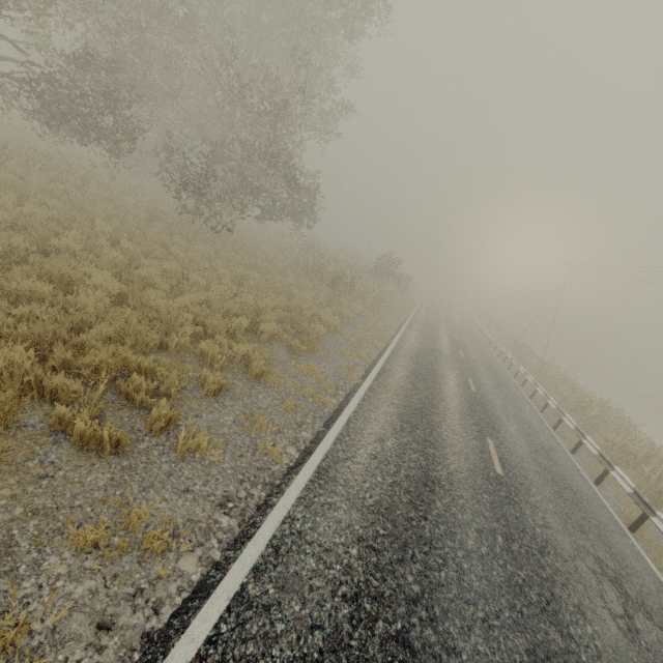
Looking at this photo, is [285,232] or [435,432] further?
[285,232]

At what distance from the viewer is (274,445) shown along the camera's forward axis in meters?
5.42

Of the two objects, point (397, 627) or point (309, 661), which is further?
point (397, 627)

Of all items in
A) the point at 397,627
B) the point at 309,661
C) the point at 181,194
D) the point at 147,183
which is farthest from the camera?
the point at 147,183

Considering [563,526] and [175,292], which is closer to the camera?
[563,526]

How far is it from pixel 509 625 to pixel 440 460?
3.04 meters

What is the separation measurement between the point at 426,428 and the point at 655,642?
182 inches

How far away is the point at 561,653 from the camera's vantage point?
13.1 feet

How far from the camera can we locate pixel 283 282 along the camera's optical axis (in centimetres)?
1587

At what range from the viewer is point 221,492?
13.8 feet

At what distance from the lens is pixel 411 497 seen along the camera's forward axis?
17.8 feet

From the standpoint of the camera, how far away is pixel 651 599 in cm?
595

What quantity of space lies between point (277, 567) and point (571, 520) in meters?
6.99

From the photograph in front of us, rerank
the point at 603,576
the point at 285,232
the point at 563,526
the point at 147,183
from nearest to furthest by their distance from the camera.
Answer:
the point at 603,576 → the point at 563,526 → the point at 147,183 → the point at 285,232

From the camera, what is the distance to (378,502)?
4992 mm

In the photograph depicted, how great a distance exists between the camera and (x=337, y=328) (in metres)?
12.7

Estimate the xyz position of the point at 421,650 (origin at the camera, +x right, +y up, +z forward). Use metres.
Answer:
(0.89, -3.18, 3.31)

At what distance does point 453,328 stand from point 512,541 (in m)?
24.3

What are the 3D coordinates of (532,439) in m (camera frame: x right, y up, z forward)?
(6.70, -3.60, 11.02)

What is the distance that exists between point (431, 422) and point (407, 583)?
4918 millimetres

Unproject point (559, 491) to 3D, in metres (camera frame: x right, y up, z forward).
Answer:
(5.68, -3.98, 8.25)
